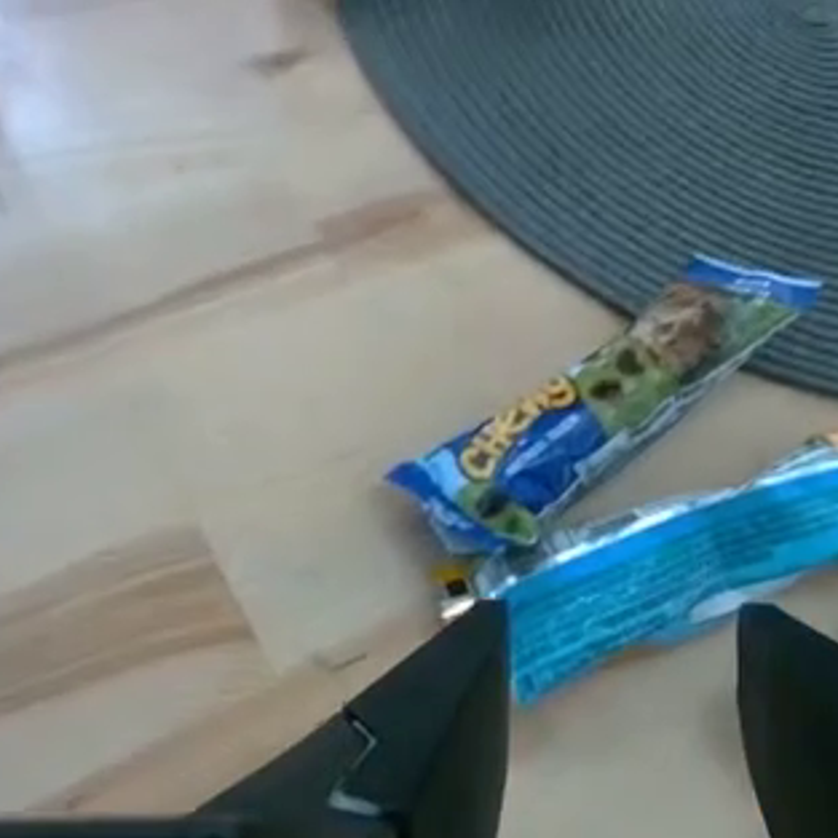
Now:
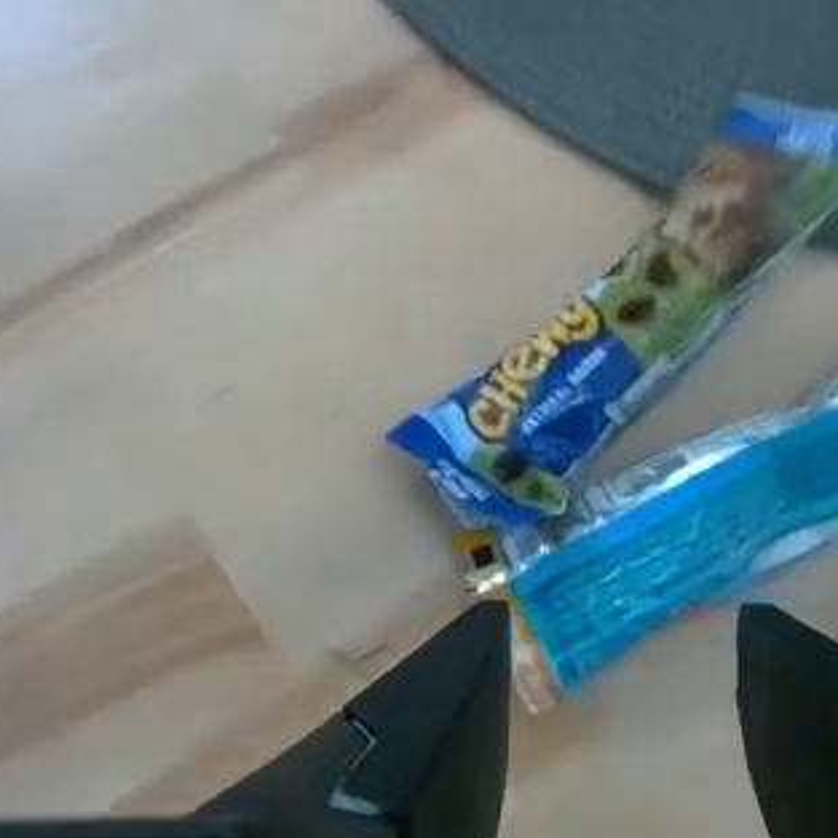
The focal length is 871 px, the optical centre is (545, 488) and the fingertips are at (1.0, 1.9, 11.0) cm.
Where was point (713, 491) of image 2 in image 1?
[660, 544]
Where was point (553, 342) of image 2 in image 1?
[537, 406]
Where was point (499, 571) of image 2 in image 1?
[469, 600]
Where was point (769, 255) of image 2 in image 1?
[714, 365]
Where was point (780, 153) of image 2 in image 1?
[728, 291]
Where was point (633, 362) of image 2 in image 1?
[600, 430]
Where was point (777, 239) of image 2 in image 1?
[722, 353]
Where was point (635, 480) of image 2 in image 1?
[595, 529]
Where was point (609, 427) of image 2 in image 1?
[575, 482]
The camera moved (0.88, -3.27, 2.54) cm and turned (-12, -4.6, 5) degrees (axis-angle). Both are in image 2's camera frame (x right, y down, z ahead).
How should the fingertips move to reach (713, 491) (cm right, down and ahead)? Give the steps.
Same point in image 1: (660, 544)
Lens distortion: small
With the camera's turn undone = (660, 544) rotated by (12, 4.6, -5) degrees = (730, 347)
Disparity in y = 347 - 491 = -144 px
Pixels from centre = 347 - 488 = -141 px
Depth = (focal length * move down - pixels from centre * move ahead) / disparity = (871 * (-3.27) - (-141) * 2.54) / (-144) = (-2848.17 - (-358.14)) / (-144) = -2490.03 / (-144) = 17.3 cm
Right of the camera = (x - centre x) * depth / focal length = (713 - 545) * 17.3 / 871 = 3.3 cm
Down from the camera = (y - centre y) * depth / focal length = (491 - 488) * 17.3 / 871 = 0.1 cm
Offset = (right, down, depth) - fingertips = (3.3, 0.1, 17.3) - (1.0, 1.9, 11.0) = (2.3, -1.8, 6.3) cm
Between the fingers? no
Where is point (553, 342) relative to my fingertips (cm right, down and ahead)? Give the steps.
Same point in image 1: (537, 406)
Lens distortion: small
With the camera's turn undone = (537, 406) rotated by (12, 4.6, -5) degrees = (593, 213)
Disparity in y = 213 - 342 = -129 px
Pixels from centre = 213 - 488 = -275 px
Depth = (focal length * move down - pixels from centre * move ahead) / disparity = (871 * (-3.27) - (-275) * 2.54) / (-129) = (-2848.17 - (-698.5)) / (-129) = -2149.67 / (-129) = 16.7 cm
Right of the camera = (x - centre x) * depth / focal length = (553 - 545) * 16.7 / 871 = 0.2 cm
Down from the camera = (y - centre y) * depth / focal length = (342 - 488) * 16.7 / 871 = -2.8 cm
Offset = (right, down, depth) - fingertips = (0.2, -2.8, 16.7) - (1.0, 1.9, 11.0) = (-0.8, -4.7, 5.7) cm
Between the fingers? no
